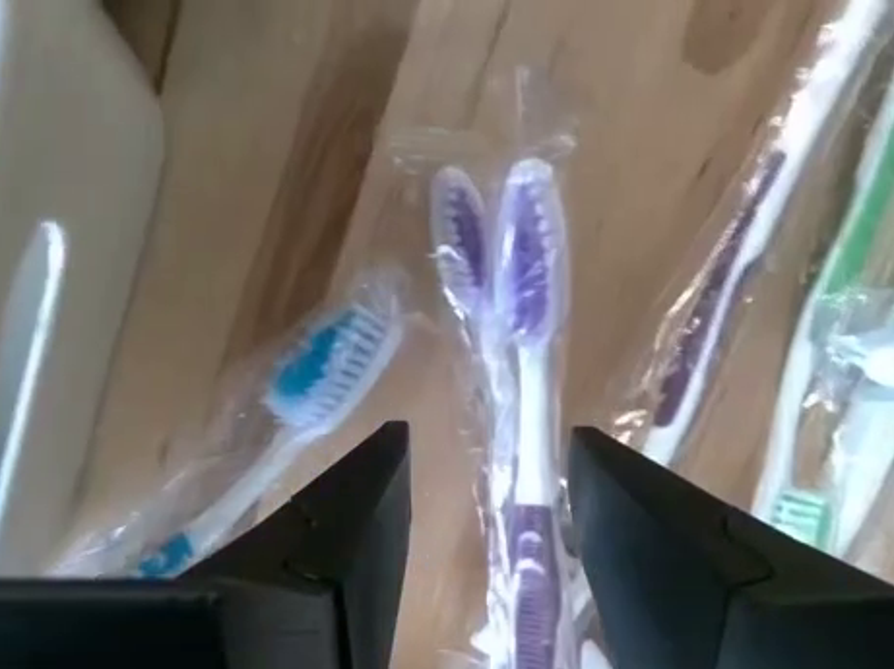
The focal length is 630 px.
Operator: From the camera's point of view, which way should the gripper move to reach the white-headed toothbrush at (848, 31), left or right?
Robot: Right
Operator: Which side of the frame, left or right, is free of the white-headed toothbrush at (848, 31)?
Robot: Left
